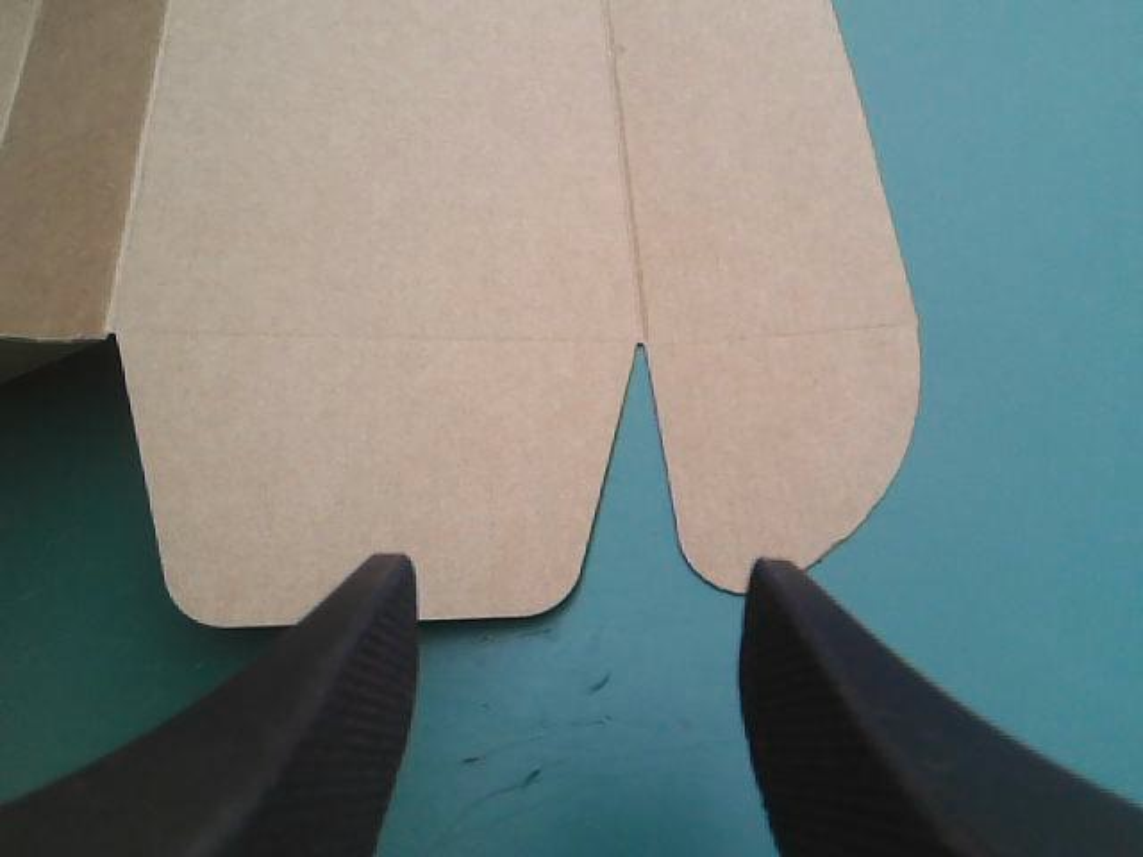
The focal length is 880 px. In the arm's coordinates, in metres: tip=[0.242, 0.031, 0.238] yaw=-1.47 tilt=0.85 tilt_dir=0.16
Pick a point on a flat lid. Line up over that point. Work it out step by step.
Flat lid: at (377, 449)
Going straight down, the gripper lands at: (604, 744)
Offset right in the picture: about -0.074 m
Offset up in the picture: about 0.089 m
Picture right, in the arm's axes = (cos(yaw), sin(yaw)) = (cos(-1.47), sin(-1.47)) = (0.101, -0.995)
Picture up, in the arm's axes = (-sin(yaw), cos(yaw)) = (0.995, 0.101)
Move = offset right * picture right + offset up * picture up = -0.074 * (0.101, -0.995) + 0.089 * (0.995, 0.101) = (0.081, 0.083) m
Goal = tip + move = (0.242, 0.031) + (0.081, 0.083) = (0.323, 0.114) m
Distance to move = sqrt(0.081^2 + 0.083^2) = 0.116 m
Lined up already (within 0.02 m)? 0.116 >= 0.02, so no
